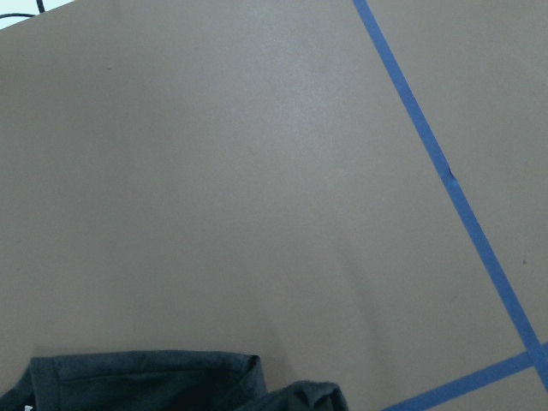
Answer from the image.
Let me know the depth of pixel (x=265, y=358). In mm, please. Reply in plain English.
The estimated depth of pixel (x=265, y=358) from the camera is 270mm.

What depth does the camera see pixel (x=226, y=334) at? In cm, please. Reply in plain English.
From the lens, pixel (x=226, y=334) is about 27.6cm away.

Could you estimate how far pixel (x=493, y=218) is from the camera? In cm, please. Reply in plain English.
The range from the camera to pixel (x=493, y=218) is 28.2cm.

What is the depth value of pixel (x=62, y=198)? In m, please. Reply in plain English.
The camera sees pixel (x=62, y=198) at a depth of 0.307m.

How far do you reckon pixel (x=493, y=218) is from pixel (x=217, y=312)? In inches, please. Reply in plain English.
Measured in 3D, the distance from pixel (x=493, y=218) to pixel (x=217, y=312) is 8.1in.

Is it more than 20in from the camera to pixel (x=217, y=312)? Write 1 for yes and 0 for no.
0

